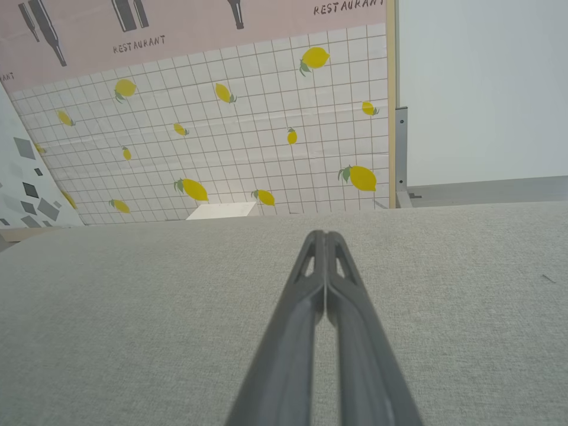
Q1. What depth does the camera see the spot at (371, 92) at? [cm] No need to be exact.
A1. The depth is 73 cm.

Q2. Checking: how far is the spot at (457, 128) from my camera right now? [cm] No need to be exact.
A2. Roughly 87 cm.

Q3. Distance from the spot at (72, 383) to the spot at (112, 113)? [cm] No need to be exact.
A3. Around 91 cm, point to point.

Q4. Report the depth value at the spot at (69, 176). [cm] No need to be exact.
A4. The depth is 114 cm.

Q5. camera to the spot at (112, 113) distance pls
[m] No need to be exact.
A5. The spot at (112, 113) sits about 0.95 m away.

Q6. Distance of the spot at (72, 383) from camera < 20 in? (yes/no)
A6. yes

